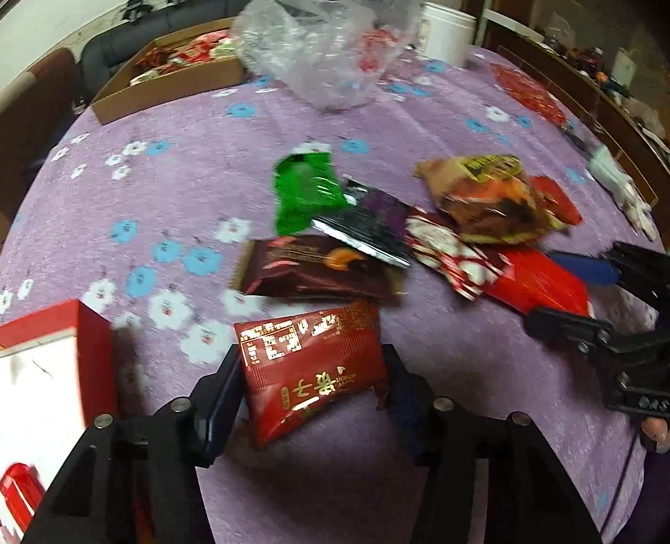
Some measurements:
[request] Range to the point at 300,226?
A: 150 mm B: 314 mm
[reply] A: 150 mm
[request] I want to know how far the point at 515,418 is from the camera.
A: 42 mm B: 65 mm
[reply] B: 65 mm
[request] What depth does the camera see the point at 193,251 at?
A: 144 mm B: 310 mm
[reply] A: 144 mm
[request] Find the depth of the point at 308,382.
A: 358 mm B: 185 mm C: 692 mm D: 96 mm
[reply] D: 96 mm
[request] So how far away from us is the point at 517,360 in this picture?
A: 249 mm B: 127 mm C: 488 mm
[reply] B: 127 mm
